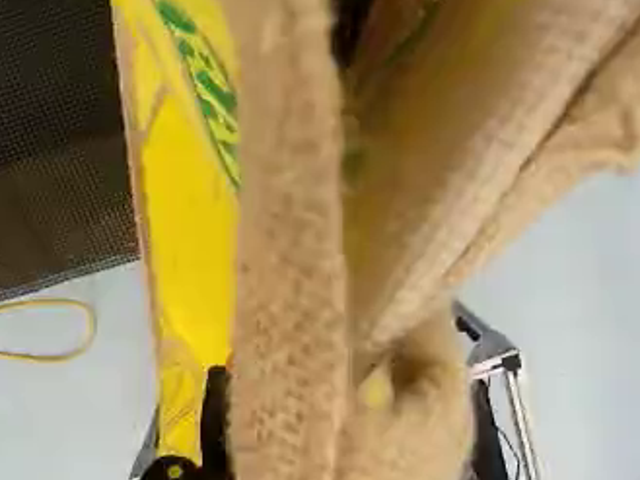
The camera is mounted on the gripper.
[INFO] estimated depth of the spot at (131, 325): 109.9 cm.
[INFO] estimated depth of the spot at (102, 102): 38.8 cm.
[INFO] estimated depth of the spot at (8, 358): 108.3 cm.
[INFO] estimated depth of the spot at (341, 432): 8.8 cm.
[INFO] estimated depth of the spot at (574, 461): 135.5 cm.
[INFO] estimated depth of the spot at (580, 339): 125.8 cm.
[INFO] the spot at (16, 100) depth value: 37.7 cm.
